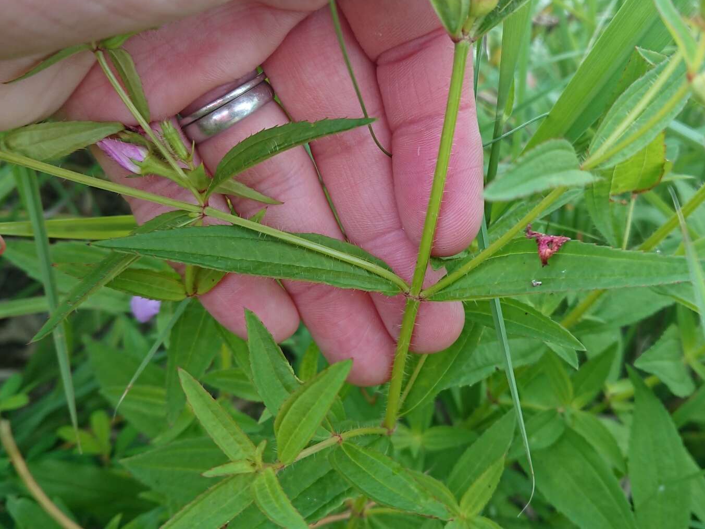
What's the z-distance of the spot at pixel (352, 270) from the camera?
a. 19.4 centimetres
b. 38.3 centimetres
a

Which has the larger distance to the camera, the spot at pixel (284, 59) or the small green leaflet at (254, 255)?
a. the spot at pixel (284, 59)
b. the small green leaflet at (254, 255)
a

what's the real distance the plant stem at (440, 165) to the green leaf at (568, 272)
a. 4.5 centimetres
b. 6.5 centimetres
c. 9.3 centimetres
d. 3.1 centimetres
d

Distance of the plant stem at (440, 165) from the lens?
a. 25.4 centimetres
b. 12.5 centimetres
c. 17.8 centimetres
c

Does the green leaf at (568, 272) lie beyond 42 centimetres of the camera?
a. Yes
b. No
b

